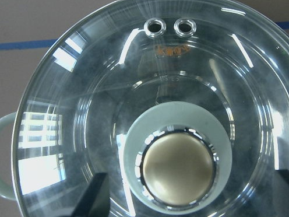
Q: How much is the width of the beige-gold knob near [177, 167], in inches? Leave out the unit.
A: 1.5
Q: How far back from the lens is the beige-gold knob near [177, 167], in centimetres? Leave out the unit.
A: 14.0
